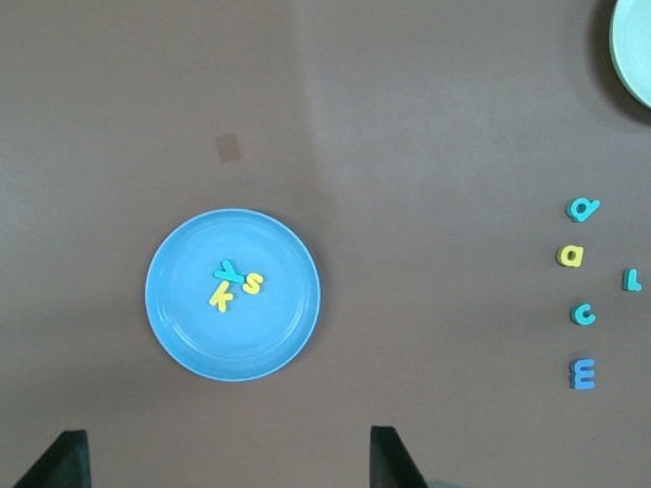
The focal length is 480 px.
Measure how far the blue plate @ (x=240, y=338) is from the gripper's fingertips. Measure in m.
0.40 m.
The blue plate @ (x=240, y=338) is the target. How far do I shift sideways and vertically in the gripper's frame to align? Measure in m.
0.02 m to the left / 0.07 m down.
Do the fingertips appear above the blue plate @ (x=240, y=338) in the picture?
No.
